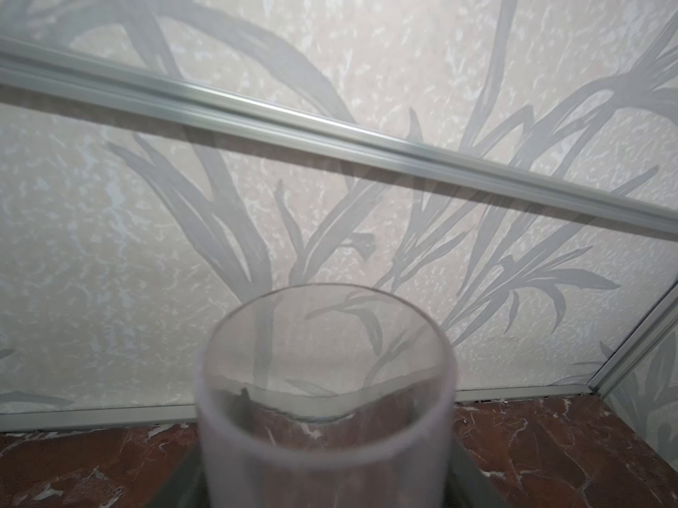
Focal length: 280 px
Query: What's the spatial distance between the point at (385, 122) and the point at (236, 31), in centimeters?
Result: ~16.3 cm
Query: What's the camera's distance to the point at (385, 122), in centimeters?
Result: ~31.3 cm
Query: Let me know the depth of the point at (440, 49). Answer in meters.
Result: ~0.292 m
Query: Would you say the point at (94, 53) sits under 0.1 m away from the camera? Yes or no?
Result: No
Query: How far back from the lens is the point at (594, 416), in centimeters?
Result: ~61.3 cm
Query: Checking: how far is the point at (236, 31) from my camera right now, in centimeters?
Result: ~24.3 cm
